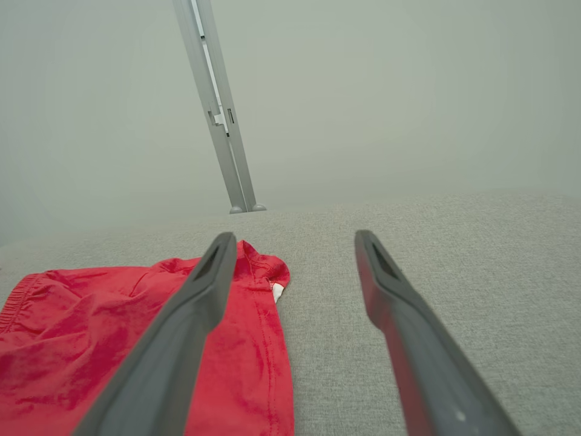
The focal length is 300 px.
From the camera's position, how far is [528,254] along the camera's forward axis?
1.008ft

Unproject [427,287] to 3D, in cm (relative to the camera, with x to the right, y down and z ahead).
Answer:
(13.1, 6.6, 28.7)

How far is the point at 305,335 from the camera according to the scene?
25.9 cm

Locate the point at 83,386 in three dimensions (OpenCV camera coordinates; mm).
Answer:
(-162, 132, 226)

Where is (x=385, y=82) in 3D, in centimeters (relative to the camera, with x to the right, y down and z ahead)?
(21.1, -30.2, 66.2)

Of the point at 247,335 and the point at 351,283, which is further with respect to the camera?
the point at 351,283

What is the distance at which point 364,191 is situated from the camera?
0.79 m

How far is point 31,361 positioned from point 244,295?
0.18 m

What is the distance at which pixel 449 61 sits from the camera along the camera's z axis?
0.63 meters

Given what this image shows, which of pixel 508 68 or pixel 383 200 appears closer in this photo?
pixel 383 200

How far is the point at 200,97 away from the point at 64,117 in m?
0.39

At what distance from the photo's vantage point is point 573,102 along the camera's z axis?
63.6 centimetres

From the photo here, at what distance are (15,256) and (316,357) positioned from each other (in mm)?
569

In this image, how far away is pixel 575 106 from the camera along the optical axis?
640mm

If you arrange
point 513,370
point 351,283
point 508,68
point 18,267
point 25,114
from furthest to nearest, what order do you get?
point 25,114, point 508,68, point 18,267, point 351,283, point 513,370

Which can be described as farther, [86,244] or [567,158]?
[567,158]

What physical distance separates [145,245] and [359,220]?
1.056ft

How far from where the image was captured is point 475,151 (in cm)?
70.9

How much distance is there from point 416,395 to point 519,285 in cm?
27.9

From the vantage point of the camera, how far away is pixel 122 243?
0.47 m

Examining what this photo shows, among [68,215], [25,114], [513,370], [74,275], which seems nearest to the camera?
[513,370]

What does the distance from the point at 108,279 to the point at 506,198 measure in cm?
53.4

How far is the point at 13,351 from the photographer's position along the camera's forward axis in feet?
0.76
